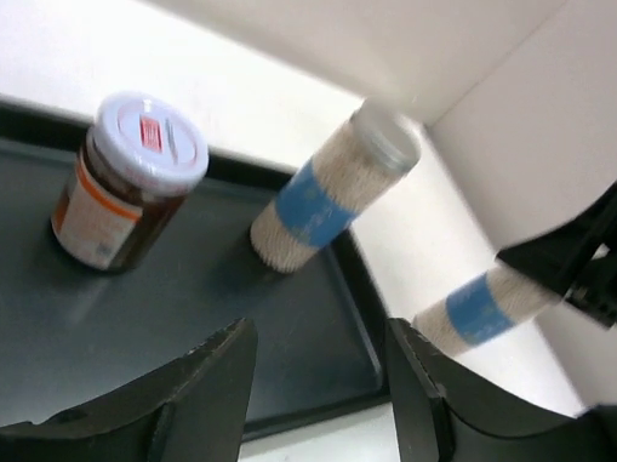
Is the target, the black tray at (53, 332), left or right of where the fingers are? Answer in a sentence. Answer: Relative to my fingers, the black tray at (53, 332) is on my left.
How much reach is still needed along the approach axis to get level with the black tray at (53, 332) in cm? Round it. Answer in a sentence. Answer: Only counting the approach direction, the black tray at (53, 332) is forward of the fingertip plane by 6 cm.
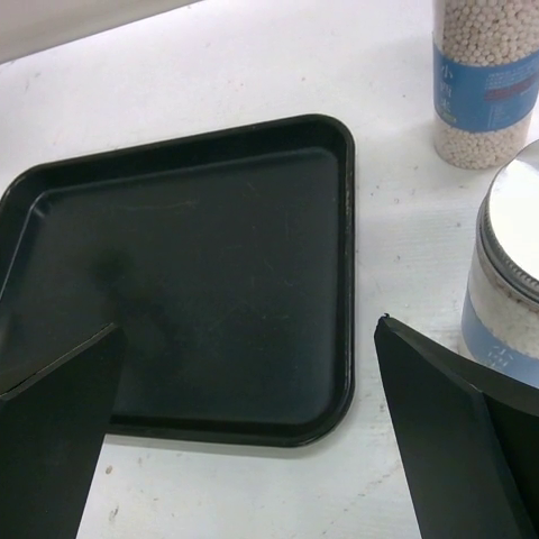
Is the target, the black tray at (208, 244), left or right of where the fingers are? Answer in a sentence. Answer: Relative to my fingers, the black tray at (208, 244) is on my left.
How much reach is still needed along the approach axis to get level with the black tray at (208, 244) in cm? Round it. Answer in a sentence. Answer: Only counting the approach direction, the black tray at (208, 244) is forward of the fingertip plane by 16 cm.
